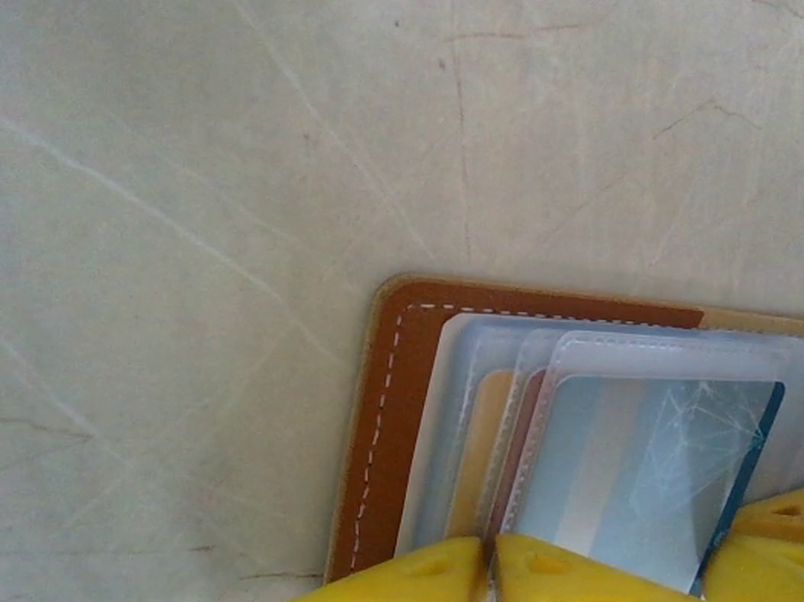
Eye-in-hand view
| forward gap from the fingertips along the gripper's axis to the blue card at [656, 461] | 1.7 centimeters |
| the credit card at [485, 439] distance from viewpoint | 8.7 centimeters |
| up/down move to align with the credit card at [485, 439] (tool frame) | Up 2.1 centimeters |
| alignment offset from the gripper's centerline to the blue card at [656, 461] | Right 3.0 centimeters, up 0.7 centimeters |
